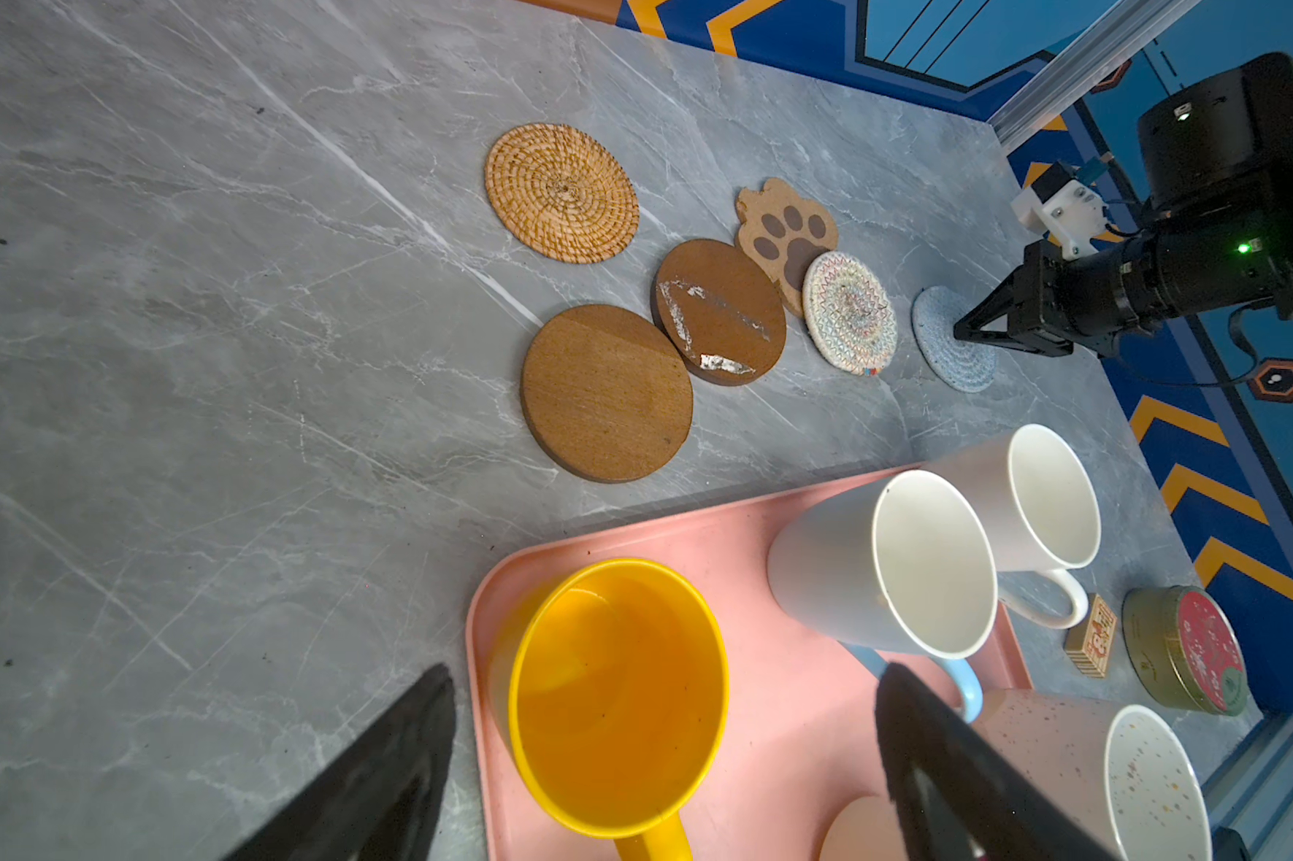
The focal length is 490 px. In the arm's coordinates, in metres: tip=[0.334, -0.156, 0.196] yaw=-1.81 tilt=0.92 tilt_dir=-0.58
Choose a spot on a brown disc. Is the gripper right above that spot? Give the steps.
Brown disc: at (605, 381)
Spot straight below the gripper: (521, 656)
Error right in the image ≈ 0.036 m
Error up in the image ≈ 0.144 m
Image right, in the arm's axes = (cos(yaw), sin(yaw)) = (cos(-1.81), sin(-1.81)) = (-0.237, -0.972)
Image up, in the arm's axes = (-sin(yaw), cos(yaw)) = (0.972, -0.237)
Move = error right · image right + error up · image up = 0.036 · (-0.237, -0.972) + 0.144 · (0.972, -0.237) = (0.131, -0.069) m
Goal = tip + move = (0.334, -0.156) + (0.131, -0.069) = (0.465, -0.225) m
Length of the move = √(0.131² + (-0.069)²) = 0.148 m
Lined up (within 0.02 m)? 0.148 ≥ 0.02, so no
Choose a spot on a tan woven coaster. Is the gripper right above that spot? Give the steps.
Tan woven coaster: at (561, 193)
Spot straight below the gripper: (521, 656)
Error right in the image ≈ -0.001 m
Error up in the image ≈ 0.275 m
Image right, in the arm's axes = (cos(yaw), sin(yaw)) = (cos(-1.81), sin(-1.81)) = (-0.237, -0.972)
Image up, in the arm's axes = (-sin(yaw), cos(yaw)) = (0.972, -0.237)
Move = error right · image right + error up · image up = -0.001 · (-0.237, -0.972) + 0.275 · (0.972, -0.237) = (0.268, -0.064) m
Goal = tip + move = (0.334, -0.156) + (0.268, -0.064) = (0.602, -0.220) m
Length of the move = √(0.268² + (-0.064)²) = 0.276 m
Lined up (within 0.02 m)? 0.276 ≥ 0.02, so no
